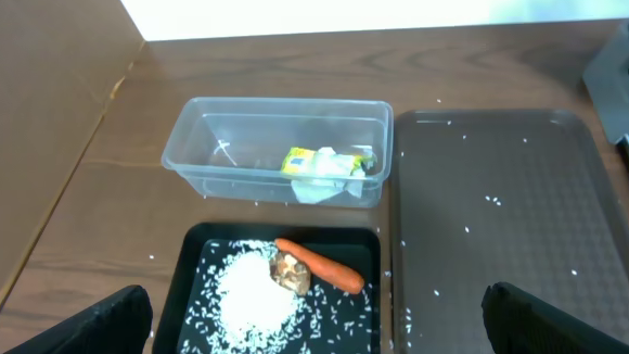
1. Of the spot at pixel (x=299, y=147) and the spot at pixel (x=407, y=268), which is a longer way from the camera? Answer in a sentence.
The spot at pixel (x=299, y=147) is the farther one.
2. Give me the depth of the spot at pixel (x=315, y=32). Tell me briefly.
76.3 centimeters from the camera.
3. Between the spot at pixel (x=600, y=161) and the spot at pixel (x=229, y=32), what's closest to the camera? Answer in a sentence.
The nearer one is the spot at pixel (x=600, y=161).
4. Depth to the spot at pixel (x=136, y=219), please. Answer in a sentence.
I'd say 56.6 centimeters.
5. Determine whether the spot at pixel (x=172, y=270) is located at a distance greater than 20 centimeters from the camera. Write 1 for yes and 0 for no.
1
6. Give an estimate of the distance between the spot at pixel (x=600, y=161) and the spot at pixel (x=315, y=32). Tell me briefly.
About 57.0 centimeters.
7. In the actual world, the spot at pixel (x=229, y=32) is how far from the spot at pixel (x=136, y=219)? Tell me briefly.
About 46.4 centimeters.
